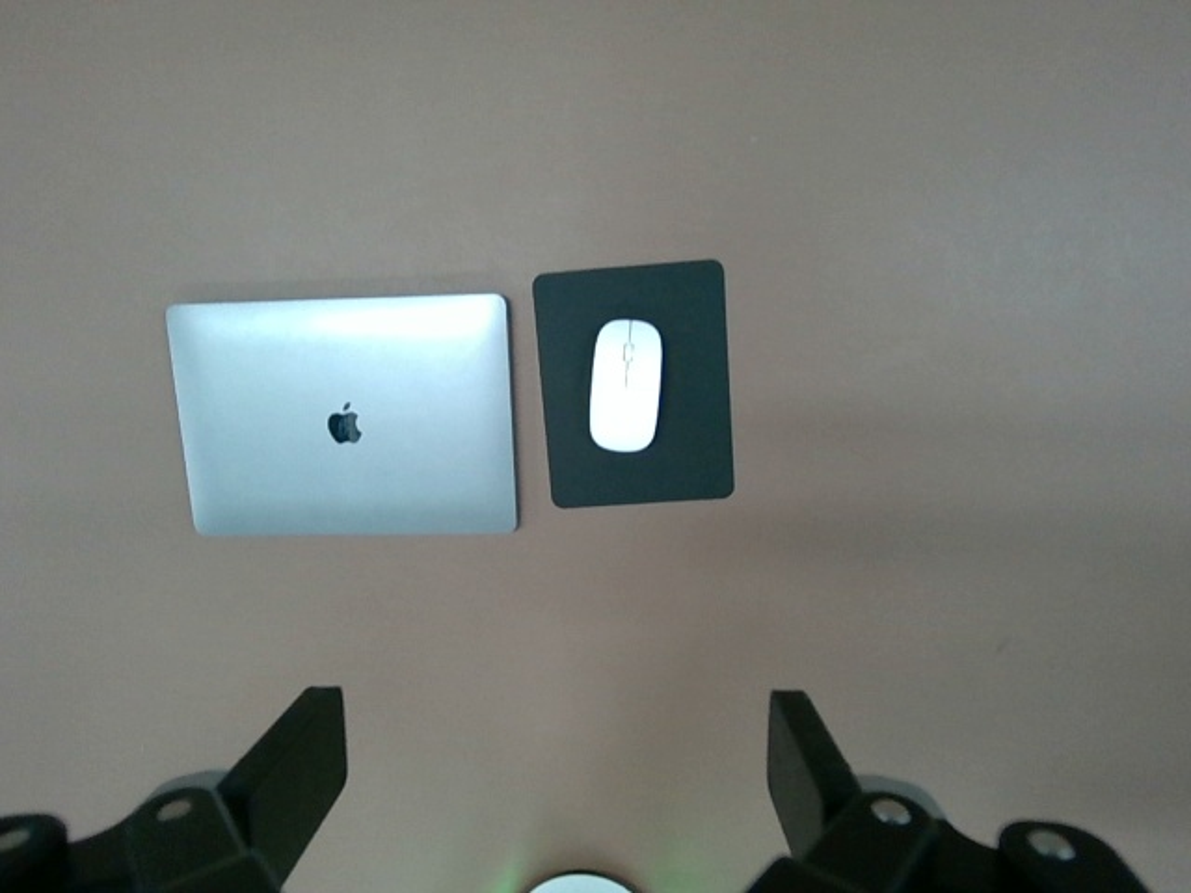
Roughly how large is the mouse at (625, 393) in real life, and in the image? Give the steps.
Actual span ≈ 11.5 cm
Opposite edges: (622, 452), (629, 319)
Span in pixels = √((629 - 622)² + (452 - 319)²) = 133 px
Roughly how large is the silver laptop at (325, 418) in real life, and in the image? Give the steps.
Actual span ≈ 30.1 cm
Opposite edges: (182, 423), (511, 412)
Span in pixels = √((511 - 182)² + (423 - 412)²) = 329 px
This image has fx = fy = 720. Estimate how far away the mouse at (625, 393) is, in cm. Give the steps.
Distance = focal length · actual span / span in pixels = 720 · 11.5 / 133 = 62.3 cm
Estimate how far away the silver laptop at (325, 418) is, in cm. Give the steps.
Distance = focal length · actual span / span in pixels = 720 · 30.1 / 329 = 65.9 cm
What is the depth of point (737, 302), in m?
0.616
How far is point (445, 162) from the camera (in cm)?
60.4
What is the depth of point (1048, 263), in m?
0.600
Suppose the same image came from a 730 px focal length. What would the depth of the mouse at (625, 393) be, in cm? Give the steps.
Distance = focal length · actual span / span in pixels = 730 · 11.5 / 133 = 63.1 cm
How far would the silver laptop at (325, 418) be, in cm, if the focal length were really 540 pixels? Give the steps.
Distance = focal length · actual span / span in pixels = 540 · 30.1 / 329 = 49.4 cm
